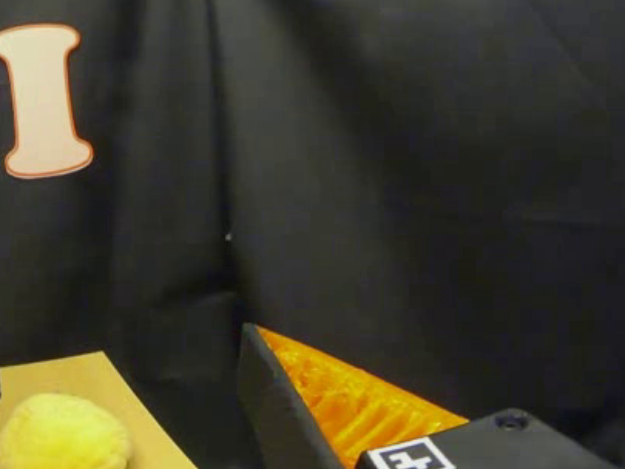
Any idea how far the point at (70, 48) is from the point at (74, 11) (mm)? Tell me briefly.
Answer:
roughly 85 mm
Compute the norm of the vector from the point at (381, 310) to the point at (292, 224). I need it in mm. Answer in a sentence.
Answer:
It's about 232 mm.
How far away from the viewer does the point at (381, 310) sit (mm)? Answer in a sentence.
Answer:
Its depth is about 837 mm.
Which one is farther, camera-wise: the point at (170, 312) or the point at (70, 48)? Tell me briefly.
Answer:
The point at (170, 312), by depth.
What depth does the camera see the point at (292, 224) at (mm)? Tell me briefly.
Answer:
Around 861 mm.
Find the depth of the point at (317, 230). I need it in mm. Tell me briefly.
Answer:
Depth: 847 mm.
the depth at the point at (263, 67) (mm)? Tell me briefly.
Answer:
Looks like 808 mm.
